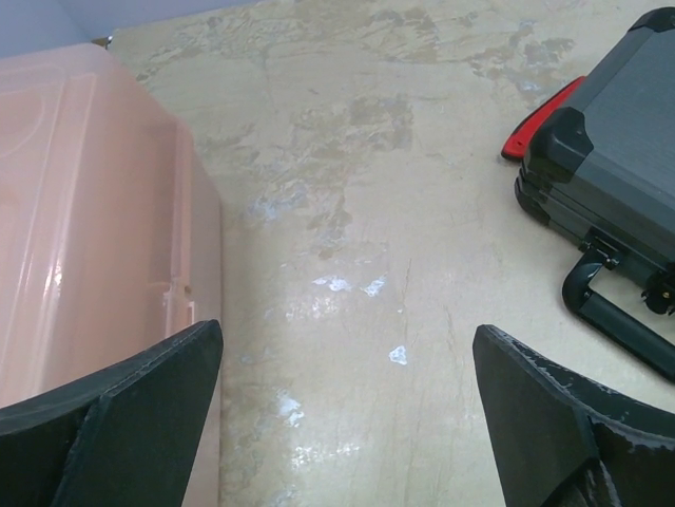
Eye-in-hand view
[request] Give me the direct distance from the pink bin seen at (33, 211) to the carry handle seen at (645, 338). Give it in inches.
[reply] 17.7 inches
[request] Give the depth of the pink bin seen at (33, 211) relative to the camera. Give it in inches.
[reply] 10.7 inches
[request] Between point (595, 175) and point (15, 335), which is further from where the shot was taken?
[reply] point (595, 175)
